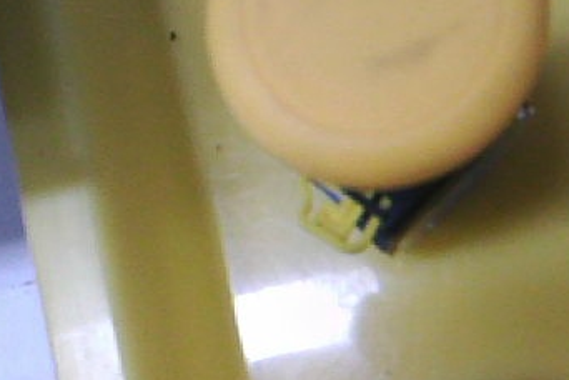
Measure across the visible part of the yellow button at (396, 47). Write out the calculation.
Real span: about 3.7 cm
Opposite edges: (210, 47), (544, 47)
Span in the image = 544 - 210 = 334 px
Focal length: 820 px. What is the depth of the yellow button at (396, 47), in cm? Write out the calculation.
Depth = focal length * real span / span in the image = 820 * 3.7 / 334 = 9.1 cm
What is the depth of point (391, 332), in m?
0.164
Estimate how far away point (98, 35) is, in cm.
15.1
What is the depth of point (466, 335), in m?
0.162
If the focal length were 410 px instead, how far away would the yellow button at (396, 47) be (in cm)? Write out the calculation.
Depth = focal length * real span / span in the image = 410 * 3.7 / 334 = 4.5 cm
